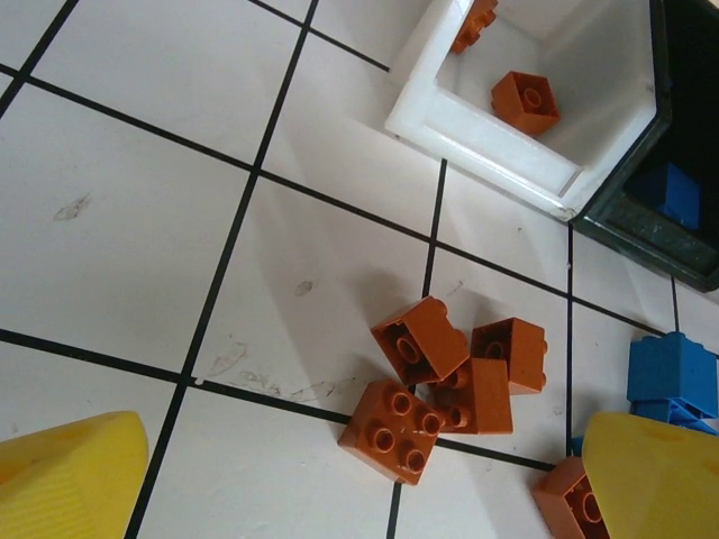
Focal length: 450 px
Give me the range from the camera to pixel (x=148, y=385). Answer in mm. Roughly is fine. Say it as you would aloud. one hundred sixty-seven millimetres
Please give distance of the blue brick at (x=672, y=191) from the black container at (x=663, y=236). Answer in mm. Roughly is fine. Say it as you would aloud. forty-eight millimetres
Straight-line distance, pixel (x=654, y=45) to pixel (x=539, y=83)? Answer in mm. Roughly is fine. Say it as you would aloud. sixty-one millimetres
Can you tell how far the black container at (x=663, y=236) is from the camera? Answer in mm. Roughly is fine. Say it as you would aloud. two hundred sixty-three millimetres
Compute the depth of the blue brick at (x=672, y=191) in camera coordinates. Answer in mm. Roughly is fine. Say it as you would aloud. two hundred ninety millimetres
What's the straight distance from pixel (x=312, y=249) over to pixel (x=530, y=144)? Answer in mm. Roughly is fine. Say it as you would aloud. one hundred twenty-five millimetres
